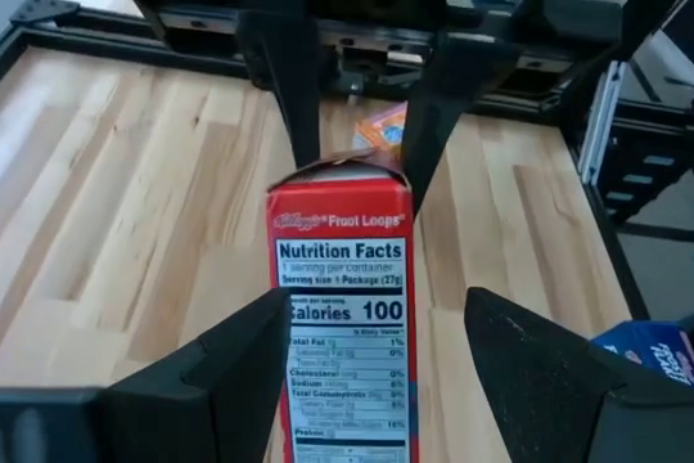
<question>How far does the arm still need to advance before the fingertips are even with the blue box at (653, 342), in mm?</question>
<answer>Roughly 141 mm.</answer>
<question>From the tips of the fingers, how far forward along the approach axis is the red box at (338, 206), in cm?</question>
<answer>The red box at (338, 206): 1.0 cm.</answer>
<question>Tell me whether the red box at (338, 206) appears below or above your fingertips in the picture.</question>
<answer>In the picture, the red box at (338, 206) is above the fingertips.</answer>
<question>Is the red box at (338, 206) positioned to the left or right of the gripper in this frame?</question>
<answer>Left, as far as I can tell.</answer>
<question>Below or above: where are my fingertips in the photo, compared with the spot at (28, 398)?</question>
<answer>In the photo, the fingertips are above the spot at (28, 398).</answer>
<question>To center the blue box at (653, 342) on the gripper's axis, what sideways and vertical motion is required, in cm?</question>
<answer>You'd move 19.7 cm to the right and 10.8 cm down.</answer>
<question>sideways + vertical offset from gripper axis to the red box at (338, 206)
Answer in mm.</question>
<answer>The in-plane displacement from the gripper axis to the red box at (338, 206) amounts to 12 mm to the left and 25 mm up.</answer>
